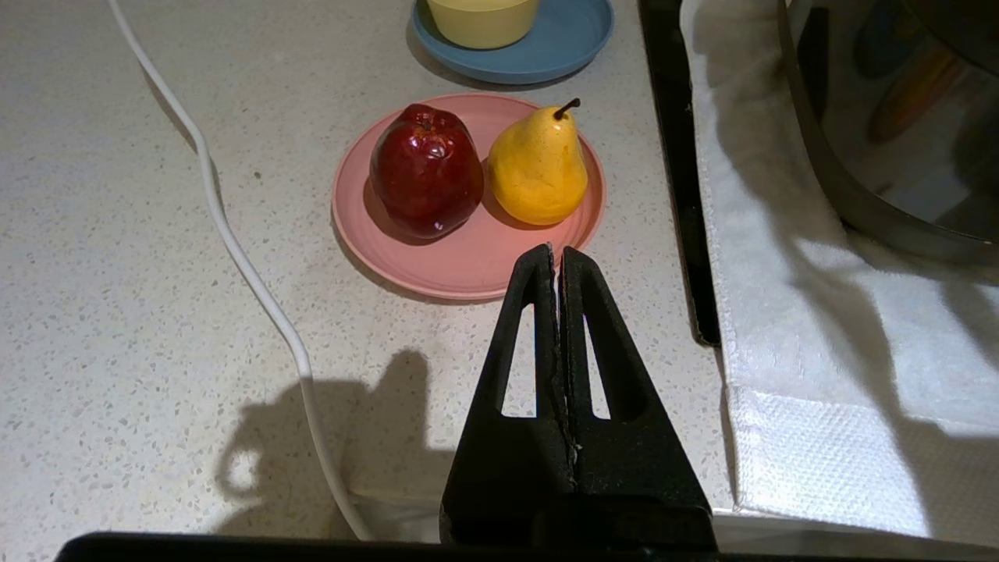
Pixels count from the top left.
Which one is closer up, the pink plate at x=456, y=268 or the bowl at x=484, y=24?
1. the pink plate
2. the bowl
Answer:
1
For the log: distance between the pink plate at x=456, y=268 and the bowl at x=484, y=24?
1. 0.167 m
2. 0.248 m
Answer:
2
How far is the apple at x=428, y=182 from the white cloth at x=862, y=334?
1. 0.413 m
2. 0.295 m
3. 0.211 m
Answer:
2
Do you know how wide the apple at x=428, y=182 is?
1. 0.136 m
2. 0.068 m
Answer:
2
